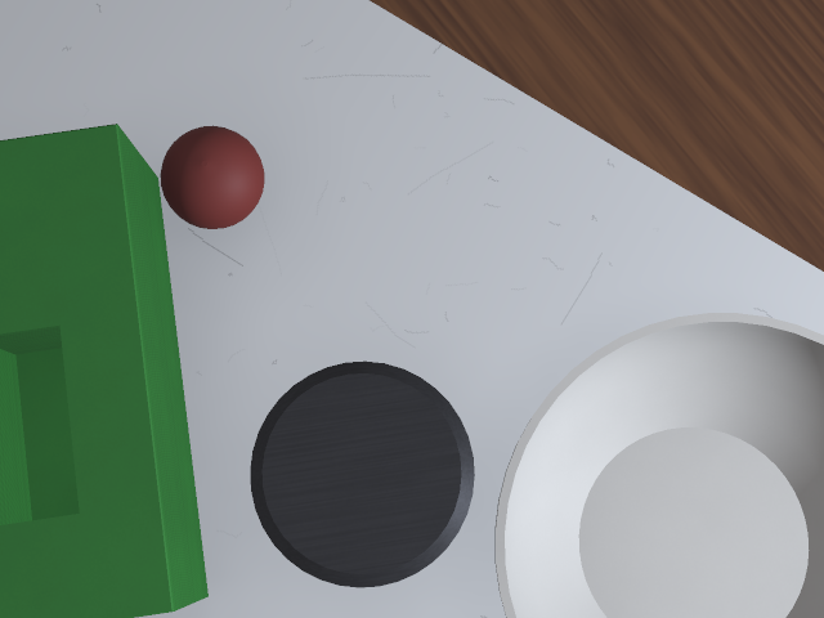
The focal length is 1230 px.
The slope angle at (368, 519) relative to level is 0 degrees.
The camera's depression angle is 81 degrees.
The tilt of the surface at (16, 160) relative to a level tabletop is 0 degrees.
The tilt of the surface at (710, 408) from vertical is 51 degrees.
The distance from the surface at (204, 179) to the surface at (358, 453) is 14.7 cm.
